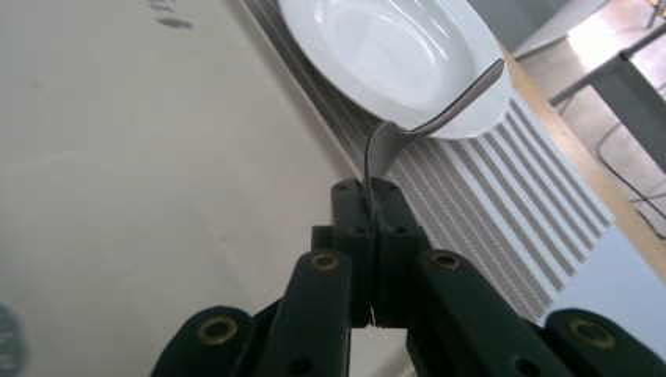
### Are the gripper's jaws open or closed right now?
closed on a utensil

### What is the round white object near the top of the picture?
a white plate

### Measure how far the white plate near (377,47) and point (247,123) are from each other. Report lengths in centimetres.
14.0

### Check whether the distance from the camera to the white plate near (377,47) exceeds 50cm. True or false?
False.

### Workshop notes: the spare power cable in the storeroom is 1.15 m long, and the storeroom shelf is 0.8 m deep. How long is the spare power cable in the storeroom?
1.15 m

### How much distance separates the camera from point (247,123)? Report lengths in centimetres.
21.2

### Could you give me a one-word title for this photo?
Tableware

